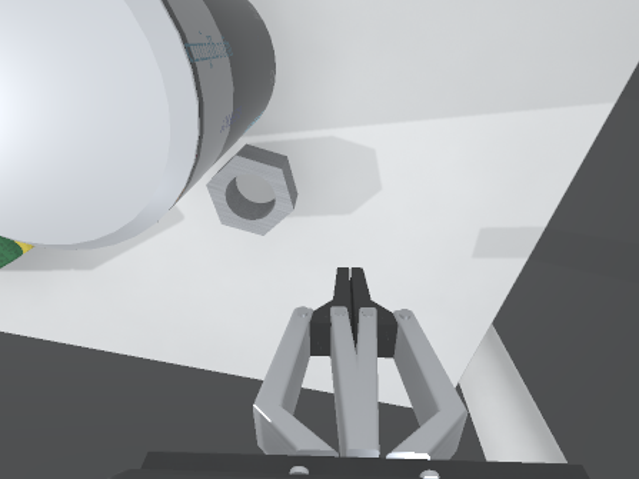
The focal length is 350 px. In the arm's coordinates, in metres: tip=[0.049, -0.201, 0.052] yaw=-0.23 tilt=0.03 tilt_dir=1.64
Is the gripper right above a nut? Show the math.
Nut: at (243, 208)
Where the gripper would land: (347, 246)
Error right in the image: about -0.056 m
Error up in the image: about 0.029 m
Image right, in the arm's axes = (cos(yaw), sin(yaw)) = (cos(-0.23), sin(-0.23)) = (0.974, -0.228)
Image up, in the arm's axes = (-sin(yaw), cos(yaw)) = (0.228, 0.974)
Move = error right * image right + error up * image up = -0.056 * (0.974, -0.228) + 0.029 * (0.228, 0.974) = (-0.048, 0.041) m
Goal = tip + move = (0.049, -0.201) + (-0.048, 0.041) = (0.001, -0.160) m
Length of the move = sqrt((-0.048)^2 + 0.041^2) = 0.063 m
Lined up (within 0.02 m)? 0.063 >= 0.02, so no
